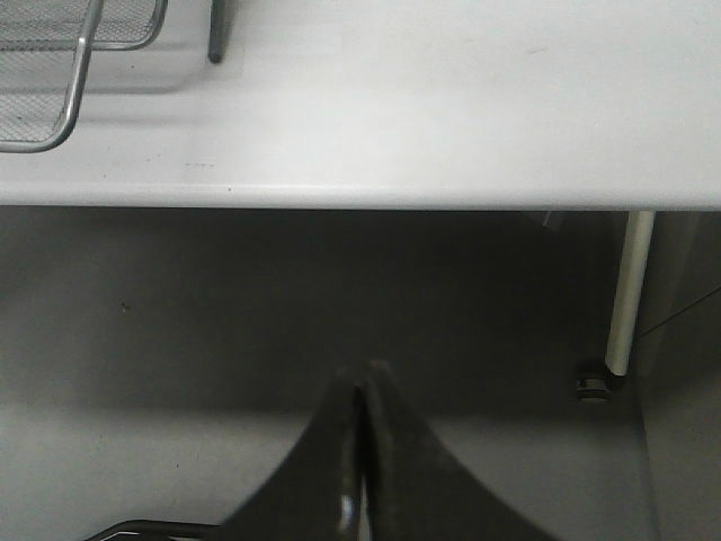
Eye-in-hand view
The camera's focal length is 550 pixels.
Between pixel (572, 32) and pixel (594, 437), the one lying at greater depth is pixel (594, 437).
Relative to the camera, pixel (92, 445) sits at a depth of 108 cm.
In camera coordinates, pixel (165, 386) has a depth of 111 cm.
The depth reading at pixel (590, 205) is 38 cm.
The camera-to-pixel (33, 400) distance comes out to 112 cm.
